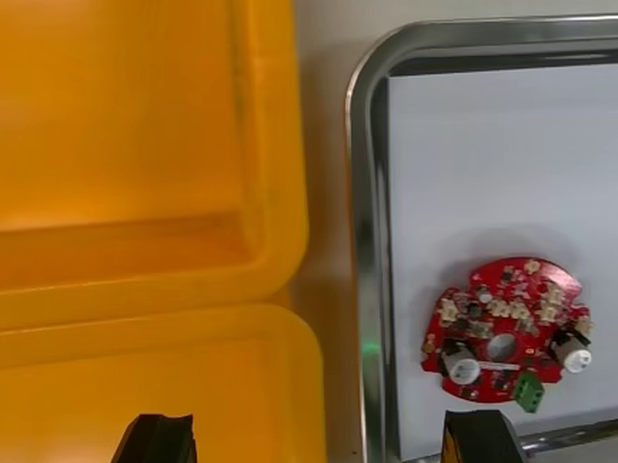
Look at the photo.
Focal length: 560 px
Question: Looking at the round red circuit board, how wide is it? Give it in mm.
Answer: 87 mm

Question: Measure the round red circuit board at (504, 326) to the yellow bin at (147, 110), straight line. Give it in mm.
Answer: 213 mm

